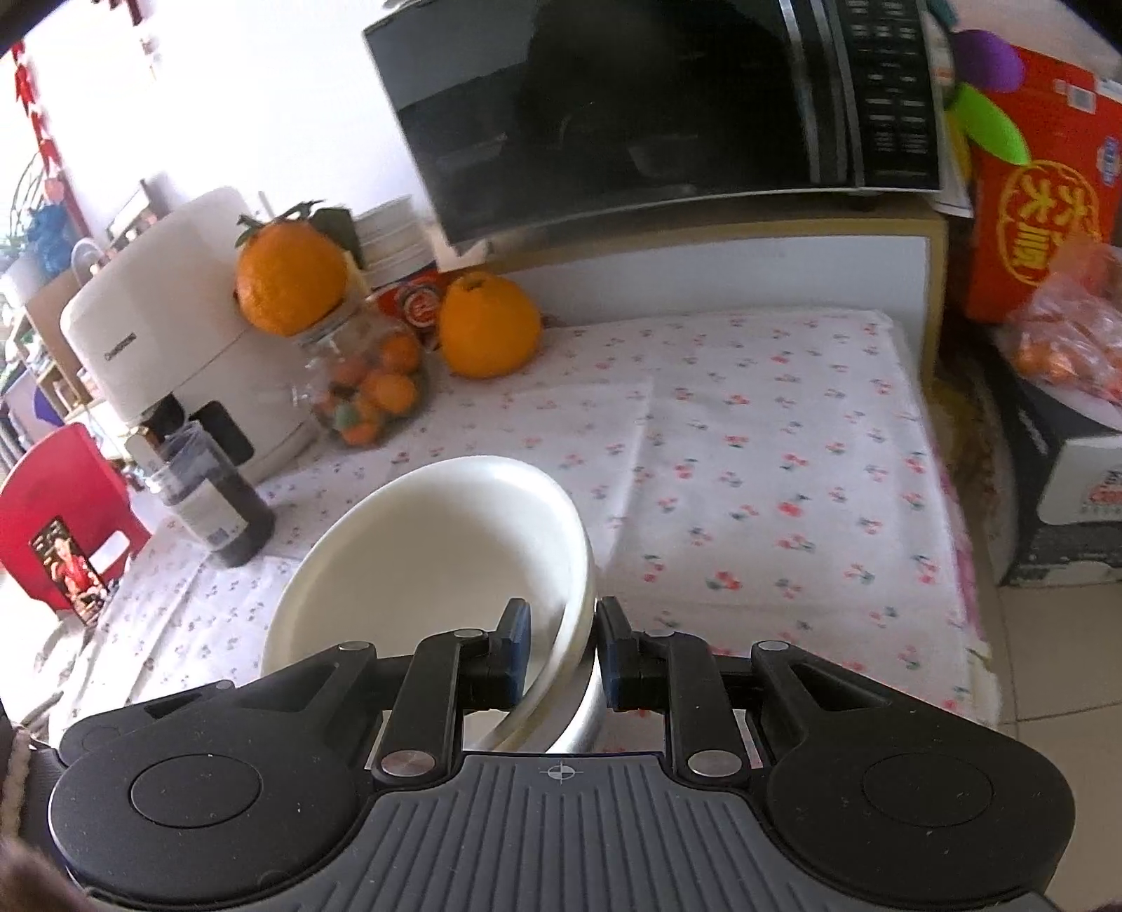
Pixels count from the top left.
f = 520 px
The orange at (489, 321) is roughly 9.1 cm across.
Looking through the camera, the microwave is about 34.2 cm away.
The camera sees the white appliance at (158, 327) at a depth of 35.0 cm.
